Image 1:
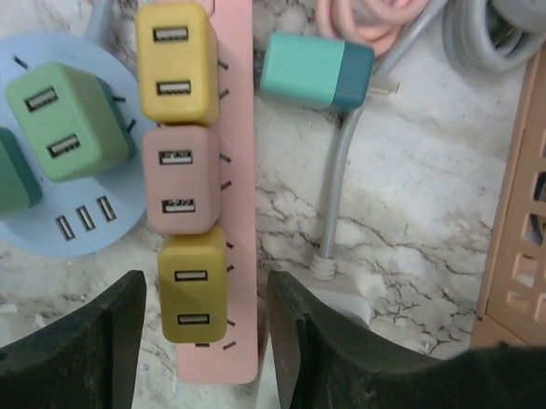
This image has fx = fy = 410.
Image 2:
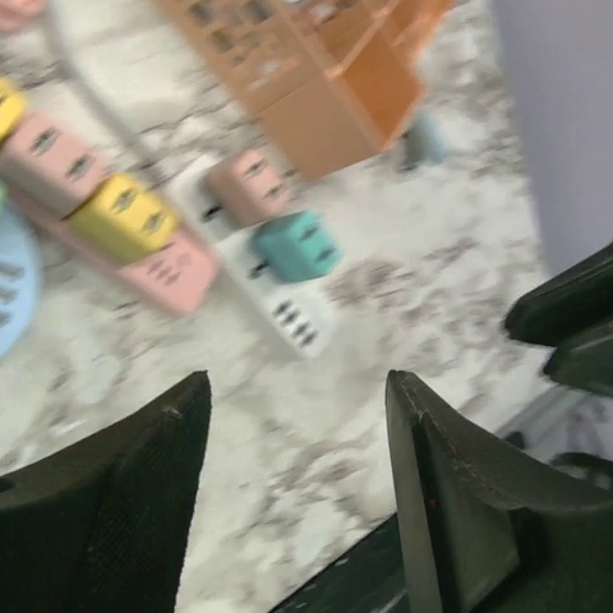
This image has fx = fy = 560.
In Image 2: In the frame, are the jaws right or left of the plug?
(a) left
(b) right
(b)

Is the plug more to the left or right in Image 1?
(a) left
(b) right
(a)

